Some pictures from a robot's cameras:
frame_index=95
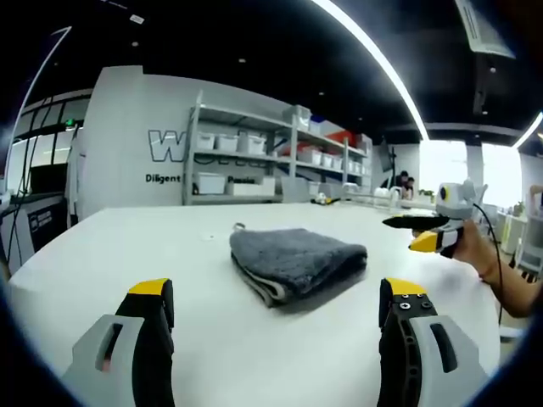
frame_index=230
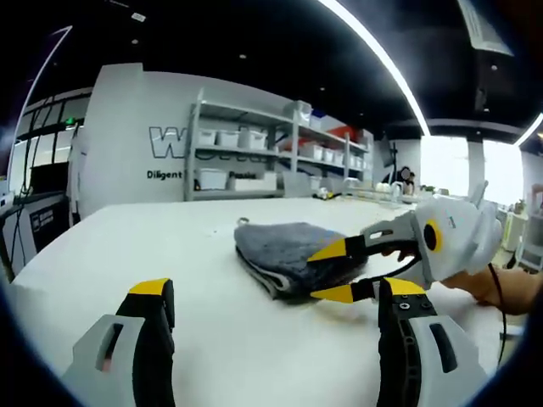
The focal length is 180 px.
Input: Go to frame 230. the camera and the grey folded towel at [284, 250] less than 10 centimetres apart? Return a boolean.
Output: False
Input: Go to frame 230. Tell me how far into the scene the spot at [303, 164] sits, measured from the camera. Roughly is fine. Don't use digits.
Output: Three hundred sixty-five centimetres
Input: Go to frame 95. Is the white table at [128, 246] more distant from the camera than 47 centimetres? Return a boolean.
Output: False
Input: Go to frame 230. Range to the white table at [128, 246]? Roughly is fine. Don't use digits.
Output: Twenty-eight centimetres
